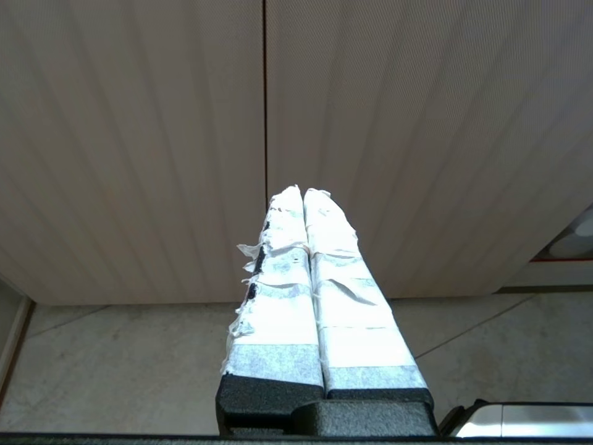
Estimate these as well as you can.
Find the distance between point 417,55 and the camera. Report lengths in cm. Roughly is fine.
34 cm
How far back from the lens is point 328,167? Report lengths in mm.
448 mm
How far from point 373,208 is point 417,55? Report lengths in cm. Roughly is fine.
22 cm
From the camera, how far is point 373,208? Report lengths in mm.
520 mm
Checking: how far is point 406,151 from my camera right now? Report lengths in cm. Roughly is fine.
44 cm
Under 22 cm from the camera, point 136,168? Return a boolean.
false
